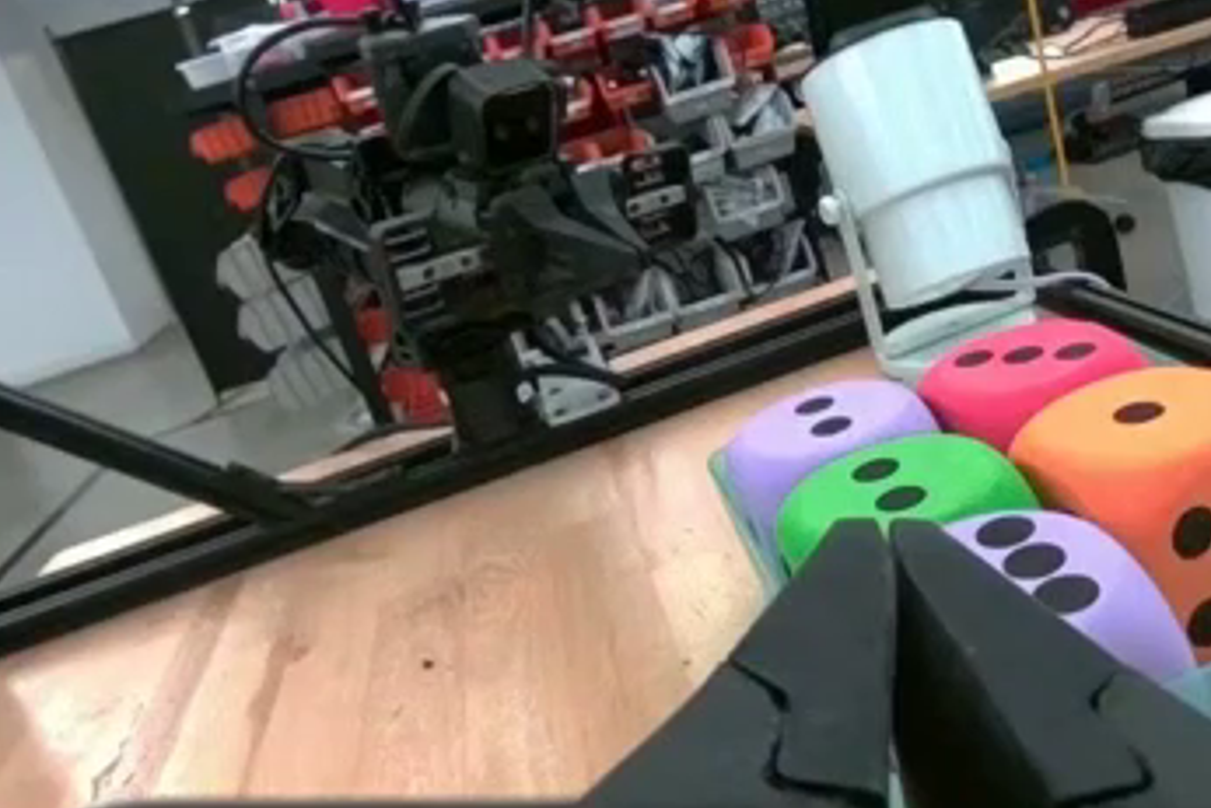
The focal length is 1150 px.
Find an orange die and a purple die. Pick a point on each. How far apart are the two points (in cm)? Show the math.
Orange die: at (1170, 452), depth ≈ 34.4 cm
Purple die: at (1048, 547), depth ≈ 28.1 cm
Offset in the image plane ≈ 5.5 cm
Depth offset = 34.4 - 28.1 = 6.3 cm
Distance = sqrt(offset in the image plane^2 + depth offset^2) = sqrt(5.5^2 + 6.3^2) = 8.4 cm
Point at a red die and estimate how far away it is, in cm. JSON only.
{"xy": [1016, 369], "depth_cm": 44.0}
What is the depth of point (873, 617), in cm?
8.3
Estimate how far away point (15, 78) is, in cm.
446.5
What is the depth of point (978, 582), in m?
0.089
